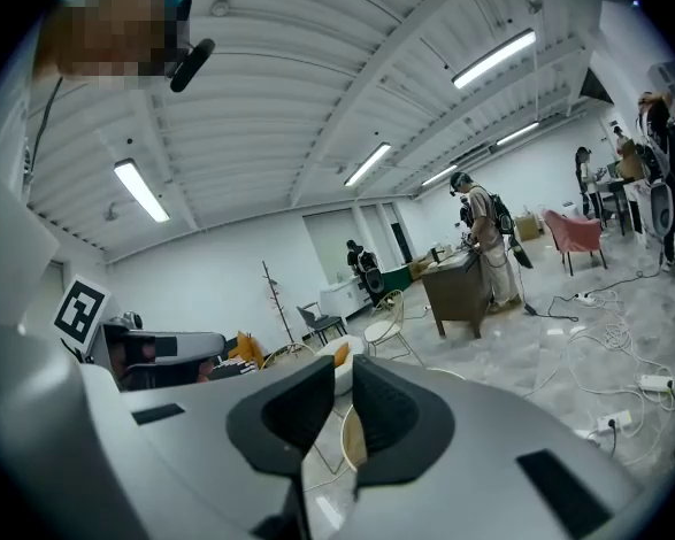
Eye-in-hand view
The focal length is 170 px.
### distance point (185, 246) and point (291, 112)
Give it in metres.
2.834 metres.

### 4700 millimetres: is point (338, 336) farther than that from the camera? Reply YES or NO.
NO.

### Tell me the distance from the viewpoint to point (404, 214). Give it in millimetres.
4936 millimetres.

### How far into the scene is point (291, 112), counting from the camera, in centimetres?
151.3 centimetres.

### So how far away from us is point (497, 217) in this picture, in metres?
1.377 metres.

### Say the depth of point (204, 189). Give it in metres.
2.078 metres.

